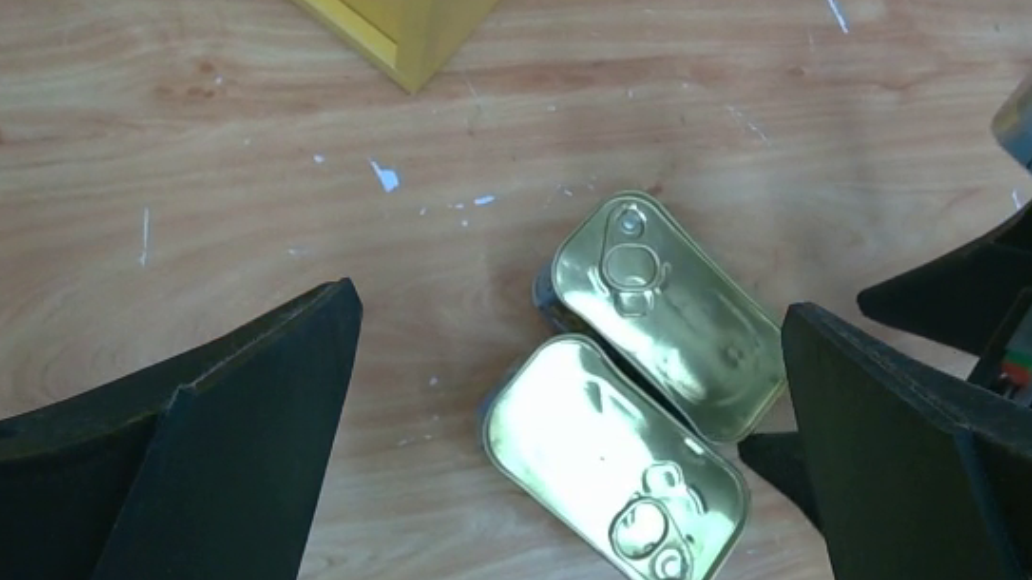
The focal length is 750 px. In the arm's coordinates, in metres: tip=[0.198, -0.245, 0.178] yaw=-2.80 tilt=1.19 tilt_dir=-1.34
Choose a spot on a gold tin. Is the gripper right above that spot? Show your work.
Gold tin: at (574, 434)
Spot straight below the gripper: (457, 380)
Error right in the image ~ 0.036 m
Error up in the image ~ -0.021 m
Image right, in the arm's axes = (cos(yaw), sin(yaw)) = (cos(-2.80), sin(-2.80)) = (-0.942, -0.335)
Image up, in the arm's axes = (-sin(yaw), cos(yaw)) = (0.335, -0.942)
Move = error right * image right + error up * image up = 0.036 * (-0.942, -0.335) + (-0.021) * (0.335, -0.942) = (-0.041, 0.008) m
Goal = tip + move = (0.198, -0.245) + (-0.041, 0.008) = (0.157, -0.237) m
Length of the move = sqrt((-0.041)**2 + 0.008**2) = 0.042 m
Lined up (within 0.02 m)? 0.042 >= 0.02, so no
